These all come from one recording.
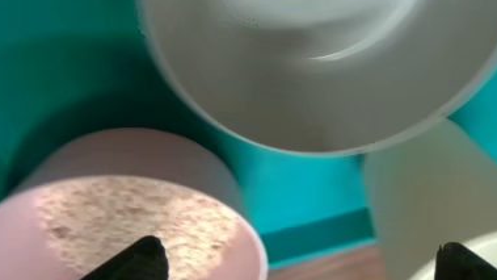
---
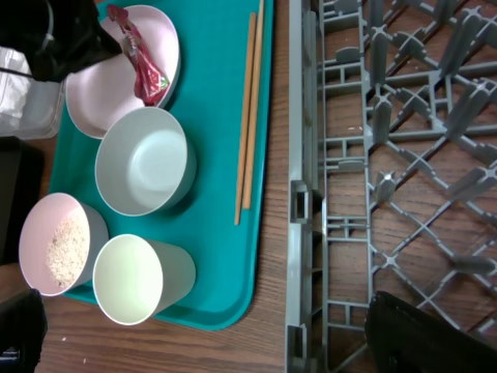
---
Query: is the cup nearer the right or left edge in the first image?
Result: right
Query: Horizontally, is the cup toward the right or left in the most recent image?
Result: left
